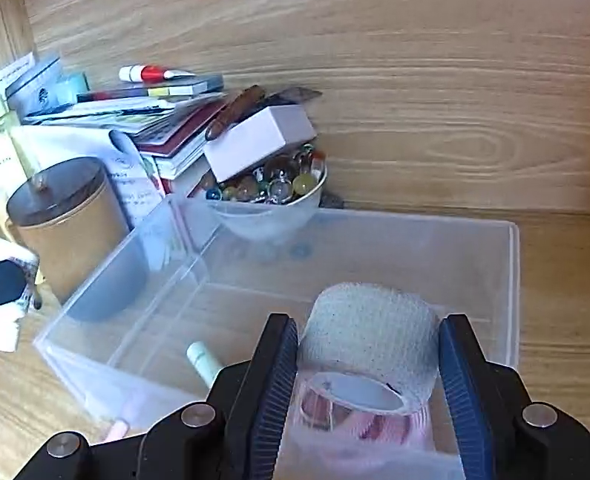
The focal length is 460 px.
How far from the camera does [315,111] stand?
1.306 feet

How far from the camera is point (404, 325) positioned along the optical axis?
0.366 ft

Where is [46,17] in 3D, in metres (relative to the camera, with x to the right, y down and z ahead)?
(-0.304, -0.252, 0.438)

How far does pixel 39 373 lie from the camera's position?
324 mm

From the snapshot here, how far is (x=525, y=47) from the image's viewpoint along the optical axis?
29.7cm

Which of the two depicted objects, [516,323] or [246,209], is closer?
[516,323]

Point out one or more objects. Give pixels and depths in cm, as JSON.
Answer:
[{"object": "beige bandage roll", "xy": [372, 345], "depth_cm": 11.0}]

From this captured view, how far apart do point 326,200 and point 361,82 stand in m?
0.11

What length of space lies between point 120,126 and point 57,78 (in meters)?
0.23

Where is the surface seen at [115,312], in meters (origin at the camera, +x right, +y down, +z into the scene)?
(-0.126, 0.050, 0.299)

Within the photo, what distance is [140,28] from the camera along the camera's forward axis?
0.41 metres

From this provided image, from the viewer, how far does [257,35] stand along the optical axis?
37.5 centimetres

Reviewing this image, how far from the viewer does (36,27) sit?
45.0 centimetres

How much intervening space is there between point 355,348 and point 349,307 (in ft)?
0.04

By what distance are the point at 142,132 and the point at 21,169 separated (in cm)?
12.3

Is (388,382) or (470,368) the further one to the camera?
(388,382)

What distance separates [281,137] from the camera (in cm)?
34.4

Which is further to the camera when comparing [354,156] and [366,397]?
[354,156]
